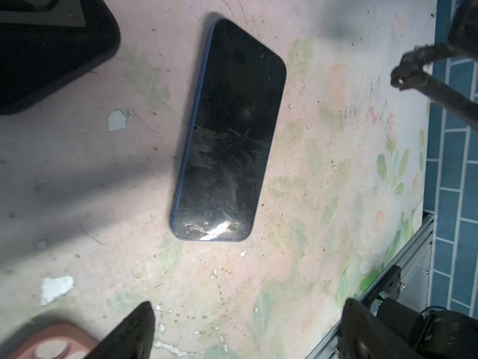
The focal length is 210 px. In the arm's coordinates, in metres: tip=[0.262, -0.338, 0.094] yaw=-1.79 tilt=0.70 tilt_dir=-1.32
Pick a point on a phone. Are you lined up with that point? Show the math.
Phone: at (230, 134)
Where the gripper would land if lowered straight down: (177, 242)
Error right in the picture ≈ 0.042 m
Error up in the picture ≈ 0.073 m
Picture right, in the arm's axes = (cos(yaw), sin(yaw)) = (cos(-1.79), sin(-1.79)) = (-0.217, -0.976)
Picture up, in the arm's axes = (-sin(yaw), cos(yaw)) = (0.976, -0.217)
Move = error right · picture right + error up · picture up = 0.042 · (-0.217, -0.976) + 0.073 · (0.976, -0.217) = (0.062, -0.057) m
New position = tip + move = (0.262, -0.338) + (0.062, -0.057) = (0.324, -0.395) m
Length of the move = √(0.062² + (-0.057)²) = 0.084 m
Lined up (within 0.02 m)? 0.084 ≥ 0.02, so no
